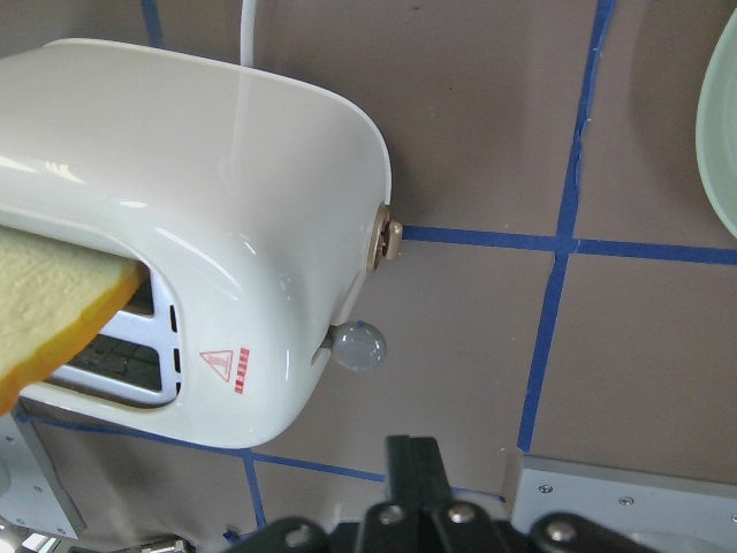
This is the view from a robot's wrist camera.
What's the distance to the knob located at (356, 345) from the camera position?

~8.7 inches

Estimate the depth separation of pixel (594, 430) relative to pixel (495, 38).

~4.8 inches

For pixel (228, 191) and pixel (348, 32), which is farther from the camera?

pixel (348, 32)

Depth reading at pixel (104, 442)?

~21.2 inches

